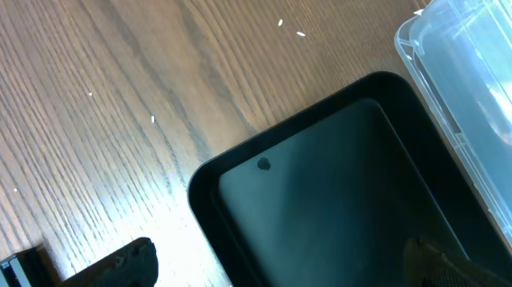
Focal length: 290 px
What left-right shift would put the TCP in line with the black tray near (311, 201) in metres? Round it. Answer in JSON. Positive means right.
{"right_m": 0.03}
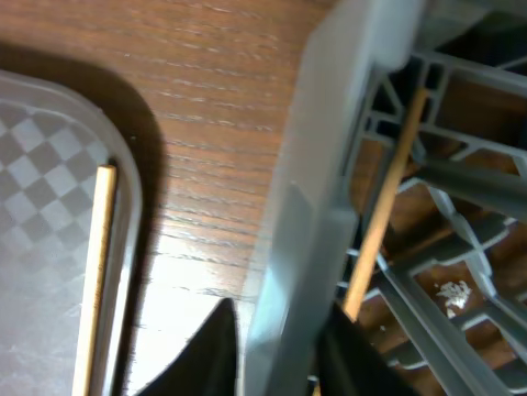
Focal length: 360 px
What left-right shift would put the TCP in line with the chopstick near (104, 187) in metres? Round it. Answer in JSON. Count right as positive.
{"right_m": -0.08}
